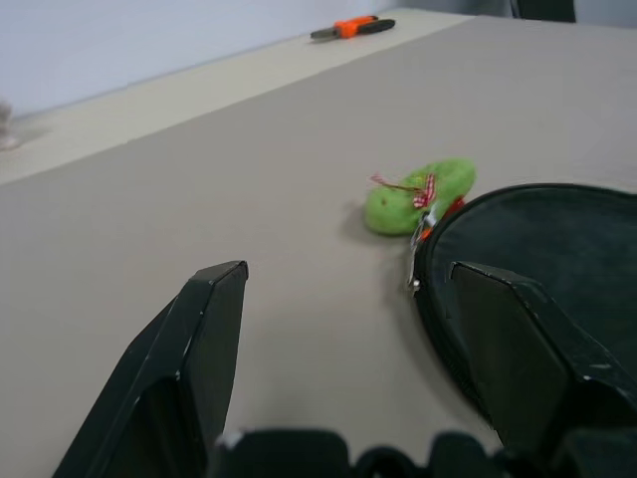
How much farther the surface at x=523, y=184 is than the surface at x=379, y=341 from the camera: 0.06 m.
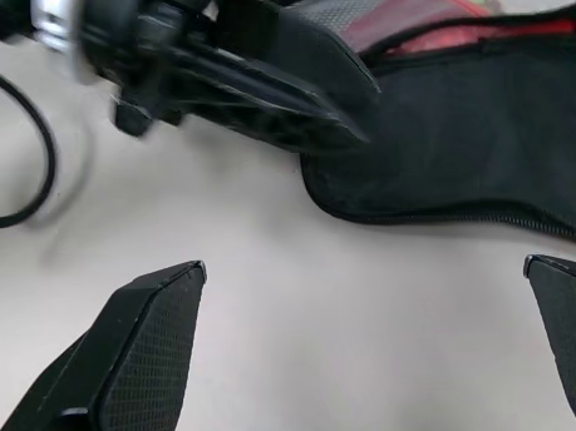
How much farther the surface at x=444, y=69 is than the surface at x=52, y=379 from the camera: 0.21 m.
